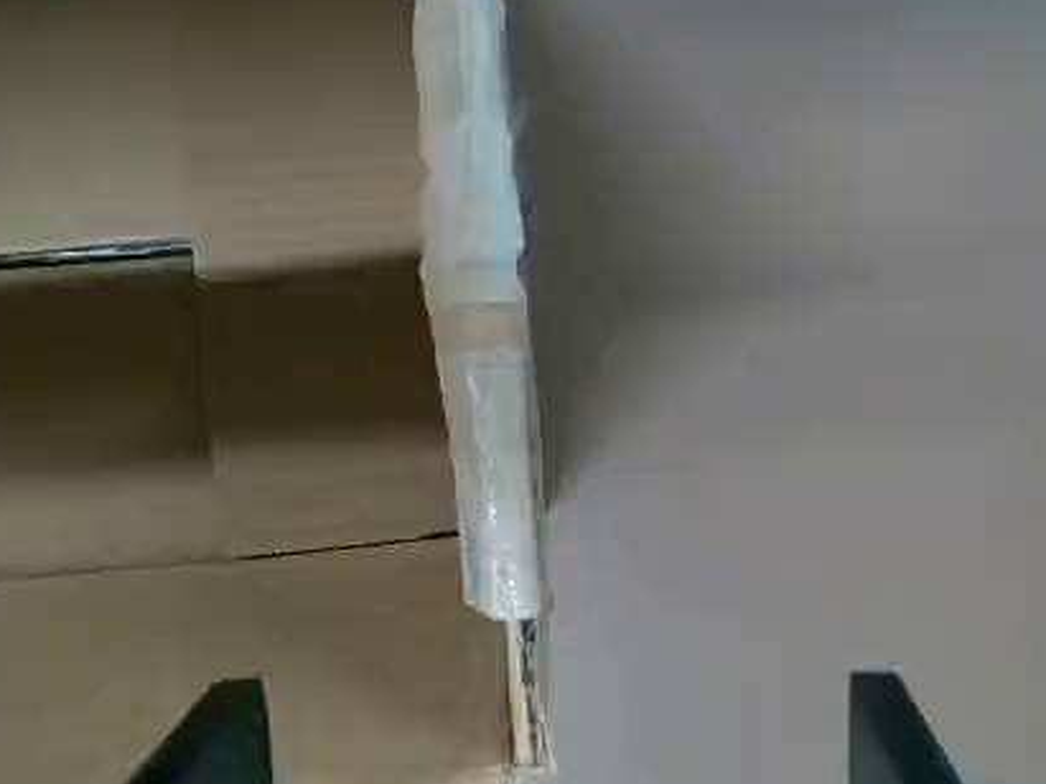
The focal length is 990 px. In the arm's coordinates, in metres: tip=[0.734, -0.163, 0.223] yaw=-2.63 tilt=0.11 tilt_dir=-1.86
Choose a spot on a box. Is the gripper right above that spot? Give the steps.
Box: at (169, 380)
Where the gripper would land: (557, 463)
Gap right in the picture ~ -0.140 m
Gap up in the picture ~ 0.033 m
Picture right, in the arm's axes = (cos(yaw), sin(yaw)) = (cos(-2.63), sin(-2.63)) = (-0.872, -0.490)
Picture up, in the arm's axes = (-sin(yaw), cos(yaw)) = (0.490, -0.872)
Move = gap right * picture right + gap up * picture up = -0.140 * (-0.872, -0.490) + 0.033 * (0.490, -0.872) = (0.138, 0.040) m
Target = tip + move = (0.734, -0.163) + (0.138, 0.040) = (0.872, -0.123) m
Length of the move = sqrt(0.138**2 + 0.040**2) = 0.144 m
Lined up (within 0.02 m)? 0.144 >= 0.02, so no
